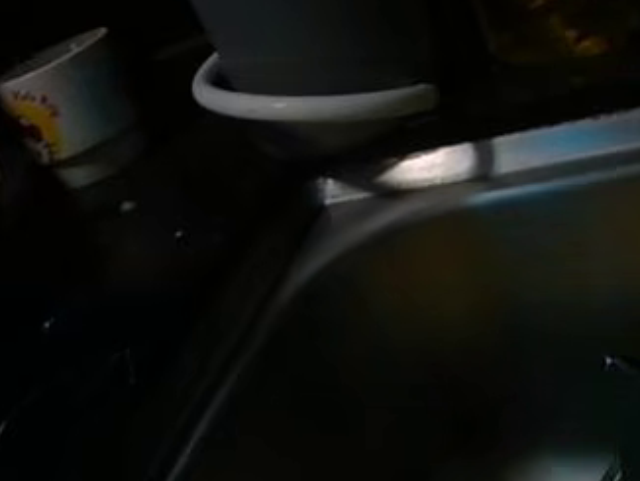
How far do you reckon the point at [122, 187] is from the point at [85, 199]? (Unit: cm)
Around 2.7 cm
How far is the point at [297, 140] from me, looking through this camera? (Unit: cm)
Around 41.1 cm
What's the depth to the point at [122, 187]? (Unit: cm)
Around 49.6 cm
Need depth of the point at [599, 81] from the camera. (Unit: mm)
Around 373 mm
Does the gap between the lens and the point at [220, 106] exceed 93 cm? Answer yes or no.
No
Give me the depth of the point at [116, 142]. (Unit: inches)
Around 20.5 in
